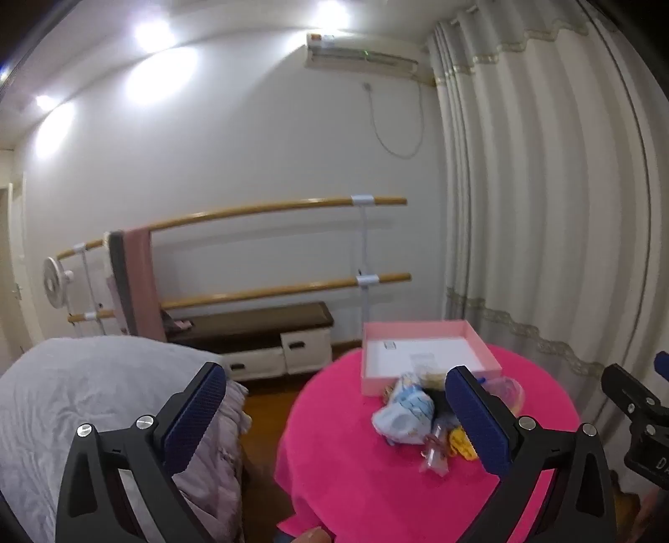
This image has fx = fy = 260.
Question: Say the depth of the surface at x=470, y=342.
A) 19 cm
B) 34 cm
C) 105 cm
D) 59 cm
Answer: D

